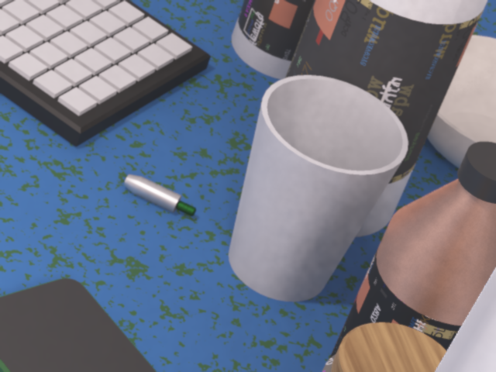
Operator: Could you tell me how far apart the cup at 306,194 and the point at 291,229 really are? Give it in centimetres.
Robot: 2.7 centimeters
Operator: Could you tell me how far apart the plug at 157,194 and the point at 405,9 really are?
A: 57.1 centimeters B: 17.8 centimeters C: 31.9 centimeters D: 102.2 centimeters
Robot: B: 17.8 centimeters
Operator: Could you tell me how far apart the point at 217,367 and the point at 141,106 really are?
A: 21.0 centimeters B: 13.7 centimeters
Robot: A: 21.0 centimeters
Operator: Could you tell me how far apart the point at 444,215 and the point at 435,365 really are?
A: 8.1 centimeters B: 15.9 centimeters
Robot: A: 8.1 centimeters
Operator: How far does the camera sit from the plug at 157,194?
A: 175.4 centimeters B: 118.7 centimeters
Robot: B: 118.7 centimeters
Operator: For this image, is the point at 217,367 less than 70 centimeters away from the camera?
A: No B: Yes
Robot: A: No
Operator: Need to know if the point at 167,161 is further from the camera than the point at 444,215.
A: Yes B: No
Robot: A: Yes
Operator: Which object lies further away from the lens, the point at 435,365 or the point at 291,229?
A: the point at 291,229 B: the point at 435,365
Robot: A: the point at 291,229
